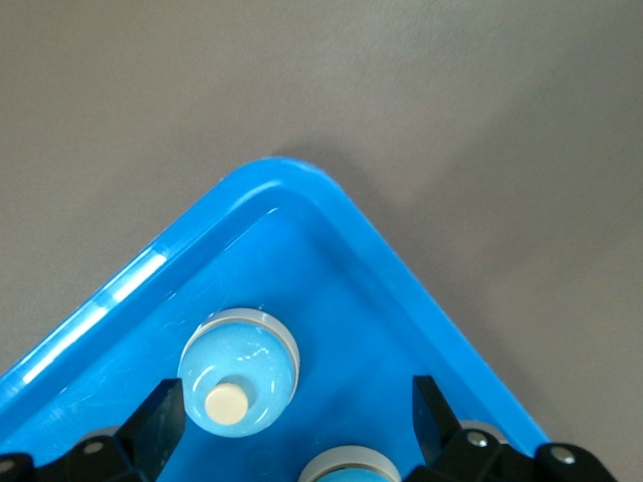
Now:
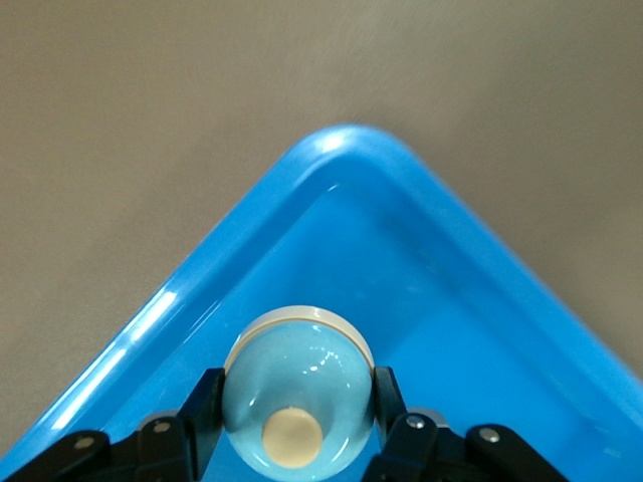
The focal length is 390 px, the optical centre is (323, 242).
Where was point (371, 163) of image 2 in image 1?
[304, 194]
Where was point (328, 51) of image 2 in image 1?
[285, 81]
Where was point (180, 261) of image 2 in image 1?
[132, 255]
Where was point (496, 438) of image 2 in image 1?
on the gripper
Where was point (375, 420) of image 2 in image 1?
on the gripper
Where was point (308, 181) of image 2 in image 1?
[246, 204]
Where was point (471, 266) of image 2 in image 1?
[386, 294]
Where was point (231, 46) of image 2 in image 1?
[197, 66]
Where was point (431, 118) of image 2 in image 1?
[373, 154]
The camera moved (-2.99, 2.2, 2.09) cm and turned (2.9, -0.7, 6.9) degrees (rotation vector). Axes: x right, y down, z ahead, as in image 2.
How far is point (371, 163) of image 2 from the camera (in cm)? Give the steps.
Match in image 1: (304, 194)
Lens distortion: small
Without the rotation = (304, 194) rotated by (-2.9, 0.7, -6.9) degrees = (304, 216)
Shift in x = 304 - 371 = -67 px
Pixels from centre = 304 - 323 = -19 px
Depth = (focal length * move right - pixels from centre * move ahead) / shift = (390 * (-2.99) - (-19) * 2.09) / (-67) = (-1166.1 - (-39.71)) / (-67) = -1126.39 / (-67) = 16.8 cm
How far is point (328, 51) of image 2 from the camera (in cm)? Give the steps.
Match in image 1: (285, 81)
Lens distortion: small
Without the rotation = (285, 81) rotated by (-2.9, 0.7, -6.9) degrees = (273, 109)
Shift in y = 109 - 51 = 58 px
Pixels from centre = 109 - 242 = -133 px
Depth = (focal length * move down - pixels from centre * move ahead) / shift = (390 * 2.2 - (-133) * 2.09) / 58 = (858 - (-277.97)) / 58 = 1135.97 / 58 = 19.6 cm
